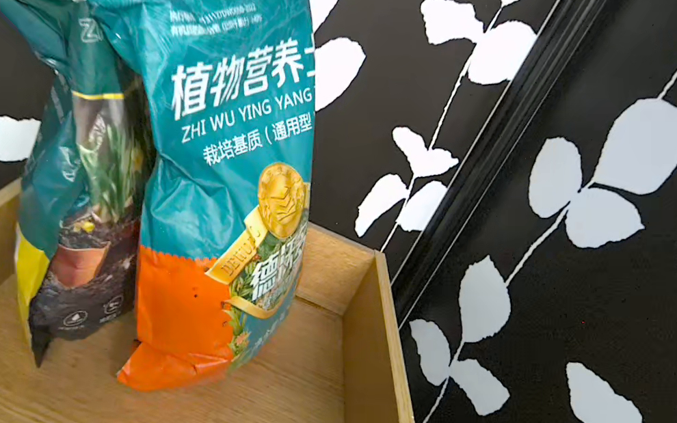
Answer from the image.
How much distance separates the camera from pixel column 256, row 176? Round it.
Answer: About 0.31 m.
For this image, is the teal-and-orange fertilizer bag at column 219, row 169 less than 0.42 m away from the camera? (yes/no)
Answer: Yes.
distance from camera to the shelf at column 387, row 375? Round it.
Answer: About 0.36 m.
Tell me how much more distant pixel column 476, row 419 is than pixel column 353, row 383. Round it.
Answer: About 0.21 m.
Which has the lower depth value, pixel column 519, row 367 or pixel column 152, row 106?
Answer: Pixel column 152, row 106.
does the camera sit more than 1.3 m from pixel column 418, row 88
(yes/no)
Answer: No.
distance camera pixel column 561, row 163
Round it.
Answer: About 0.58 m.
